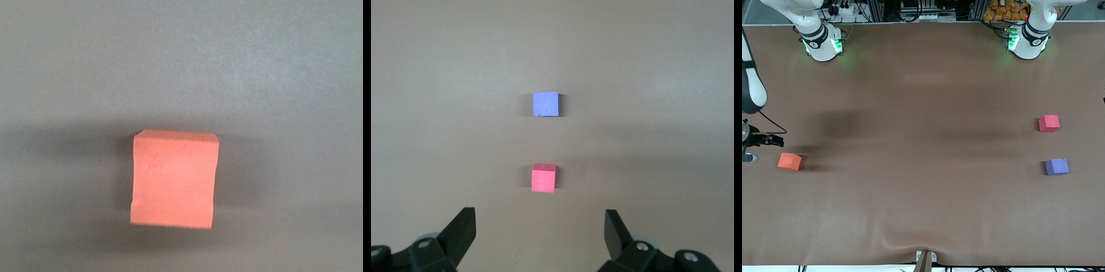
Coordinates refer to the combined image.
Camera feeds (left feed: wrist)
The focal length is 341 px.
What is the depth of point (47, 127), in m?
0.285
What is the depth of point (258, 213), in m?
0.299
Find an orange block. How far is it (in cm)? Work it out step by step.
Pixel: (174, 179)
Edges: (132, 176), (214, 181)
Size in pixels = sqrt((214 - 132)^2 + (181 - 176)^2) = 82 px
Actual size: about 5.8 cm
Depth = focal length * actual size / size in pixels = 341 * 5.8 / 82 = 24.1 cm
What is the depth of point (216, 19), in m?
0.264
